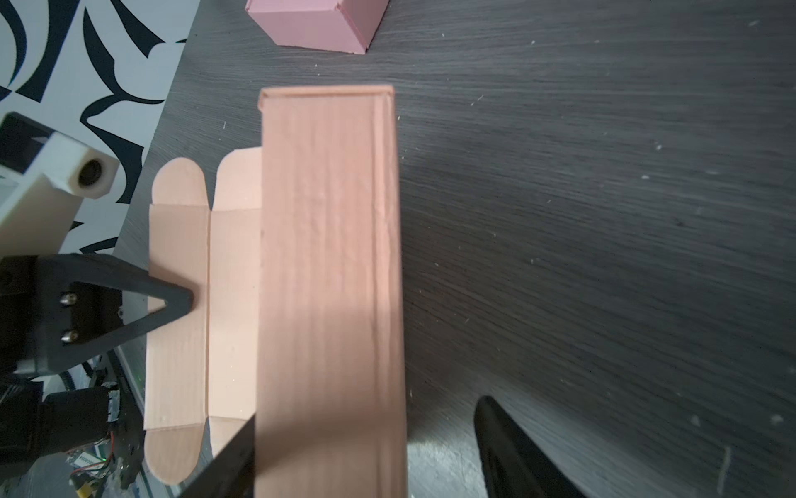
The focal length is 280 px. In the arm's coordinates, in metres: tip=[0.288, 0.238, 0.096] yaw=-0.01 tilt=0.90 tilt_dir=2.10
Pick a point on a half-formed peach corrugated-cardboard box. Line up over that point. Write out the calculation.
Half-formed peach corrugated-cardboard box: at (286, 346)
Going straight down, the gripper lands at: (377, 410)
Gap right in the picture ≈ 0.000 m
Gap up in the picture ≈ 0.021 m
Picture right, in the arm's axes = (cos(yaw), sin(yaw)) = (cos(-0.01), sin(-0.01)) = (1.000, -0.010)
Picture up, in the arm's axes = (-sin(yaw), cos(yaw)) = (0.010, 1.000)
Move = gap right × picture right + gap up × picture up = 0.000 × (1.000, -0.010) + 0.021 × (0.010, 1.000) = (0.000, 0.021) m
Target = tip + move = (0.288, 0.238) + (0.000, 0.021) = (0.288, 0.259) m
Distance to move = √(0.000² + 0.021²) = 0.021 m
Lined up before moving (within 0.02 m)? 0.021 ≥ 0.02, so no
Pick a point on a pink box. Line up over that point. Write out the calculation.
Pink box: at (327, 25)
Going straight down, the gripper lands at: (377, 410)
Gap right in the picture ≈ -0.076 m
Gap up in the picture ≈ 0.262 m
Picture right, in the arm's axes = (cos(yaw), sin(yaw)) = (cos(-0.01), sin(-0.01)) = (1.000, -0.010)
Picture up, in the arm's axes = (-sin(yaw), cos(yaw)) = (0.010, 1.000)
Move = gap right × picture right + gap up × picture up = -0.076 × (1.000, -0.010) + 0.262 × (0.010, 1.000) = (-0.073, 0.263) m
Target = tip + move = (0.288, 0.238) + (-0.073, 0.263) = (0.215, 0.501) m
Distance to move = √((-0.073)² + 0.263²) = 0.273 m
Lined up before moving (within 0.02 m)? 0.273 ≥ 0.02, so no
